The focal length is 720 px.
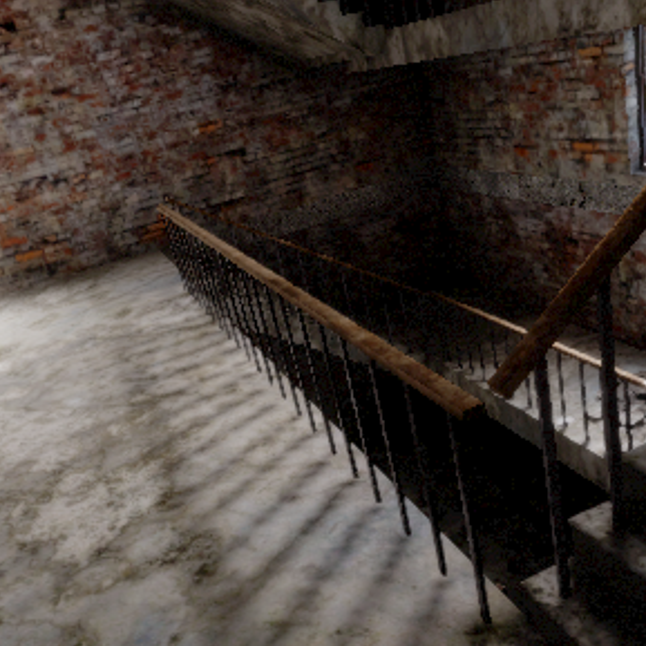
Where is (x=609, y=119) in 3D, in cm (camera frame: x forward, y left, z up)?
(681, -268, 188)

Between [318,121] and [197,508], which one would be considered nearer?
[197,508]

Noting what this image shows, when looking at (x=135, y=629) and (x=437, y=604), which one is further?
(x=135, y=629)

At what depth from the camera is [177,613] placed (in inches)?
101

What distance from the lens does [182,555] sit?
9.46ft

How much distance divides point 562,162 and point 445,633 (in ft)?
21.0

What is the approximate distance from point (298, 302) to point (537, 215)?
19.7ft

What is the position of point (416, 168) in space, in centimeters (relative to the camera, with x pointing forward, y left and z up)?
(1004, -131, 210)

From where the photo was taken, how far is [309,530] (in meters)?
2.85

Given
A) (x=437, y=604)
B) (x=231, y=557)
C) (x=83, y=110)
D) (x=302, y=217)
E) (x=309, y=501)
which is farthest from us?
(x=302, y=217)

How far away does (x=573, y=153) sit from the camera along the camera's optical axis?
24.3 feet

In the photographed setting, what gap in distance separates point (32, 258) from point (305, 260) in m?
3.42

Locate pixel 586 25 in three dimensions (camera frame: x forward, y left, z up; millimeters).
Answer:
(4523, -1629, 1815)

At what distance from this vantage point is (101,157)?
857 cm

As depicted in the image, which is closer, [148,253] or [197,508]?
[197,508]

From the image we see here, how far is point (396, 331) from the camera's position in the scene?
9283mm

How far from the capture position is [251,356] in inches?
190

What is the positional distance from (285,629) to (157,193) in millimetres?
7270

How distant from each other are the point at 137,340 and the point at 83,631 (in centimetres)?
333

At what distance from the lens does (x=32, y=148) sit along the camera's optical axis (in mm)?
8287

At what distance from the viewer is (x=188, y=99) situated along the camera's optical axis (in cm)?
876

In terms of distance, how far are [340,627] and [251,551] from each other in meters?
0.61

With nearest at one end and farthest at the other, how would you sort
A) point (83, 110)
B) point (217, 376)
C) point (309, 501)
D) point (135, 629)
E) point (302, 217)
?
1. point (135, 629)
2. point (309, 501)
3. point (217, 376)
4. point (83, 110)
5. point (302, 217)
